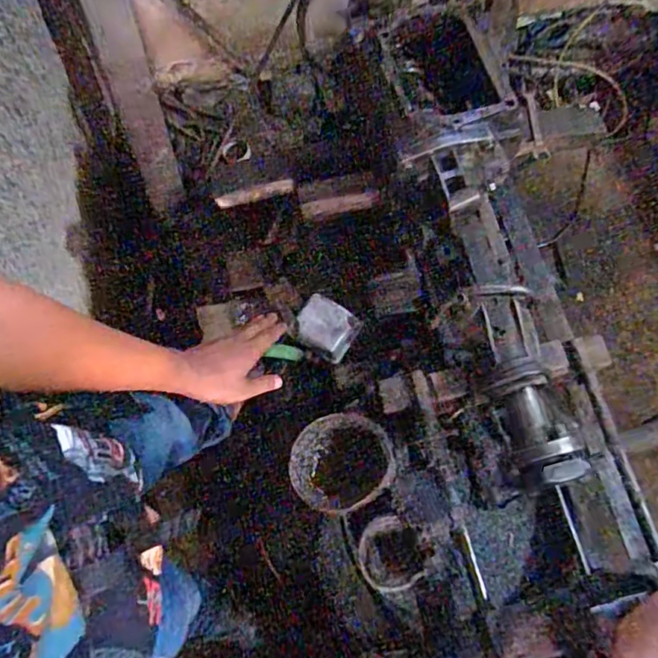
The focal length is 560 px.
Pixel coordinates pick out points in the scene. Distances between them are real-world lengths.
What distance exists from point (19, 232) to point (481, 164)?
32.96 inches

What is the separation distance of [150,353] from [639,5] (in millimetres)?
1893

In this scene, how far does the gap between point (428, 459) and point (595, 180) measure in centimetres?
136.7

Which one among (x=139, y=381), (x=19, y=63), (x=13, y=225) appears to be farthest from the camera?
(x=19, y=63)

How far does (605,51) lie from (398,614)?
1740mm

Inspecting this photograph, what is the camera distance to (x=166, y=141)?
164.9cm

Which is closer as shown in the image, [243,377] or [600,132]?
[243,377]

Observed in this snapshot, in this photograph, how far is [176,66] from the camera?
1.662 m

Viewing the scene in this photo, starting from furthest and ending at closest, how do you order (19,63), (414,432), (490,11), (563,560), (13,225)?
1. (490,11)
2. (19,63)
3. (13,225)
4. (414,432)
5. (563,560)

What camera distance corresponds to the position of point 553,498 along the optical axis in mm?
614

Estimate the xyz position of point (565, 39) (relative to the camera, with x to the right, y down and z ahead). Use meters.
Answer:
(0.705, -0.866, 1.679)

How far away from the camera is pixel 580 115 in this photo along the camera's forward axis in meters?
1.691

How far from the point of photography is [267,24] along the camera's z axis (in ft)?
5.242

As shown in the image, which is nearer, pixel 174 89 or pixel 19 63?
pixel 19 63

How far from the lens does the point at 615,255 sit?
1.604 metres

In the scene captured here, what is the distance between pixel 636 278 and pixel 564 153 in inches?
17.78

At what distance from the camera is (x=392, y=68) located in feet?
2.561

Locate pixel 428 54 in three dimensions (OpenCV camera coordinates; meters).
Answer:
(0.133, -0.368, 0.753)

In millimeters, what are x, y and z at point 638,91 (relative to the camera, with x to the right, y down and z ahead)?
(907, -697, 1649)

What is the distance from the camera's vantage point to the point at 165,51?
162.8 cm

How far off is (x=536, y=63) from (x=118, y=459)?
1.688m

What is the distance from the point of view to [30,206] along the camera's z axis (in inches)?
43.50
